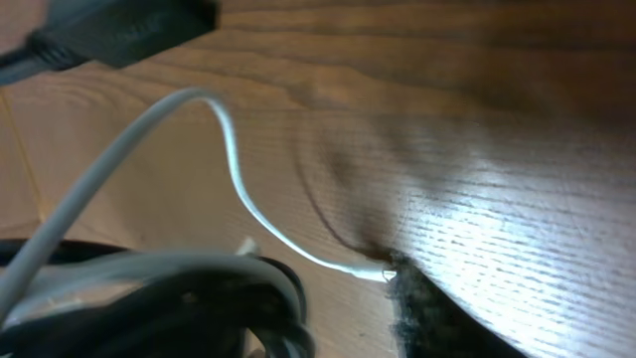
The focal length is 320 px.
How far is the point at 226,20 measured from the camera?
0.613 feet

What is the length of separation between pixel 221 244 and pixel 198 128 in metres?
0.094

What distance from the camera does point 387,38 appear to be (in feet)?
0.434

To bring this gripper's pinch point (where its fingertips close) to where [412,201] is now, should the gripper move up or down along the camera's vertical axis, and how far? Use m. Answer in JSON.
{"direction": "up", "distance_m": 0.024}

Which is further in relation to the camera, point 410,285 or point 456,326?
point 410,285

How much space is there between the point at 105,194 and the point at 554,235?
1.508 feet

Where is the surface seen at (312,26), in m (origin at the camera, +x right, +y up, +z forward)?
(-0.001, 0.072, 0.152)

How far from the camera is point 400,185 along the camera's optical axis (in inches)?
5.79

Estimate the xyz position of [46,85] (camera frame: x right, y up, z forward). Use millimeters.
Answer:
(-368, 126, 437)

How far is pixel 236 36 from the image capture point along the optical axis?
185mm

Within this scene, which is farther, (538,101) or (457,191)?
(457,191)

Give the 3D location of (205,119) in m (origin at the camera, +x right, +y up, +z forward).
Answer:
(-0.078, 0.041, 0.228)

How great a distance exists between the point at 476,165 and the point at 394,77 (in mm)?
49

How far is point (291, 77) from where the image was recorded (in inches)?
6.65

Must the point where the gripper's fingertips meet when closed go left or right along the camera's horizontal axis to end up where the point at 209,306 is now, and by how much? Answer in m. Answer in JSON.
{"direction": "left", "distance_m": 0.022}

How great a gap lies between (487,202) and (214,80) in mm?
173

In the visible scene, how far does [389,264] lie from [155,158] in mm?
231

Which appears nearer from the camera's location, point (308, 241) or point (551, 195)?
point (551, 195)

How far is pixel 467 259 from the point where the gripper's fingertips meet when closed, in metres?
0.078

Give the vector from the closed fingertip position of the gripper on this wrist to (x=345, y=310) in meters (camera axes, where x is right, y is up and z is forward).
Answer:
(0.018, -0.045, 0.099)

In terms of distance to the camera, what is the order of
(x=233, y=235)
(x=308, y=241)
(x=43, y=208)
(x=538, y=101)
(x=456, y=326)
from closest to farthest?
1. (x=456, y=326)
2. (x=538, y=101)
3. (x=308, y=241)
4. (x=233, y=235)
5. (x=43, y=208)

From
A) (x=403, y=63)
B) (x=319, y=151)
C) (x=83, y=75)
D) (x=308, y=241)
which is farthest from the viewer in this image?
(x=83, y=75)

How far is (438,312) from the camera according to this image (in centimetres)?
6.5

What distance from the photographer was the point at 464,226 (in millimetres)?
134

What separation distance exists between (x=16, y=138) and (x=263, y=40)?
753 mm

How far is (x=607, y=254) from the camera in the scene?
107 millimetres

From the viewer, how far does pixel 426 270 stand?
5.96 inches
